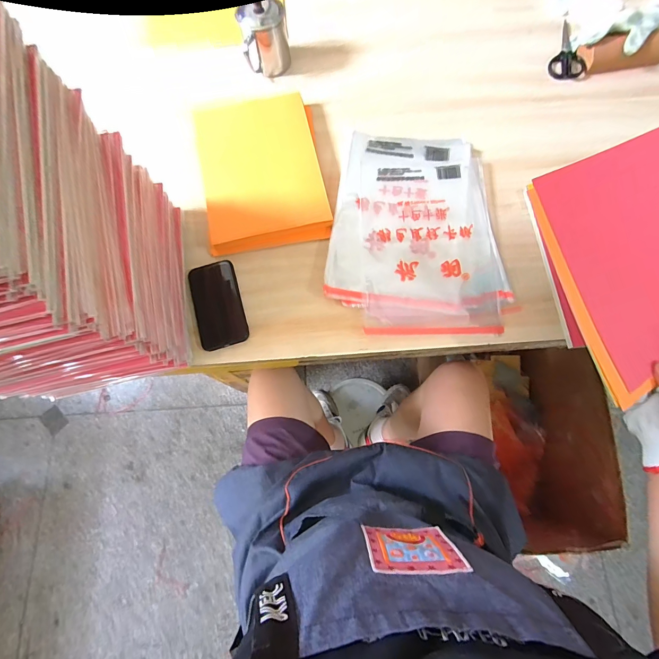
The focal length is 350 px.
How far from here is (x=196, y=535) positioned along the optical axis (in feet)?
3.892

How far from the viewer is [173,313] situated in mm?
515

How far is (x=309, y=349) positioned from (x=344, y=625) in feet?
1.235

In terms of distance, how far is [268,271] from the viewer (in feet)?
1.979

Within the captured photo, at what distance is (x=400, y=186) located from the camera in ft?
2.079

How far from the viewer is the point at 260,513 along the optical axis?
52.1cm

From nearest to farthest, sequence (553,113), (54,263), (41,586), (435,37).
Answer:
(54,263) → (553,113) → (435,37) → (41,586)

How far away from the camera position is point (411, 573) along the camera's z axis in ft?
0.859

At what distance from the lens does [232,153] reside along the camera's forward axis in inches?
25.27

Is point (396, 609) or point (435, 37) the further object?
point (435, 37)

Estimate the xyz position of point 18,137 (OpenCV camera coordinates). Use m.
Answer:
(-0.256, -0.158, 0.307)

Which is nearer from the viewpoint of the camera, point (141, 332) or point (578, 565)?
point (141, 332)

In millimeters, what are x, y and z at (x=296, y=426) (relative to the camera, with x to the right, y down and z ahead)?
(-59, 181, 635)

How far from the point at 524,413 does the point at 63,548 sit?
1616 mm

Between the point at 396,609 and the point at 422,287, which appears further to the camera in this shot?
the point at 422,287

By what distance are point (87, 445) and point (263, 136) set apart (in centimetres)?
128.0

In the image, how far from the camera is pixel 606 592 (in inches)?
40.94

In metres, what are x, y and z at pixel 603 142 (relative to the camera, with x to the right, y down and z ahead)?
(0.564, -0.383, 0.703)

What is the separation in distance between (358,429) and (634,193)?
32.66 inches

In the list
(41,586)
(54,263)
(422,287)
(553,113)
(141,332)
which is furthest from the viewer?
(41,586)

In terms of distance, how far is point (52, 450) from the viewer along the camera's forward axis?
4.252 ft

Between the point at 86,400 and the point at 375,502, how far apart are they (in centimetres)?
132.4

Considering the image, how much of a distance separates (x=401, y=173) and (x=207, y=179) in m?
0.348
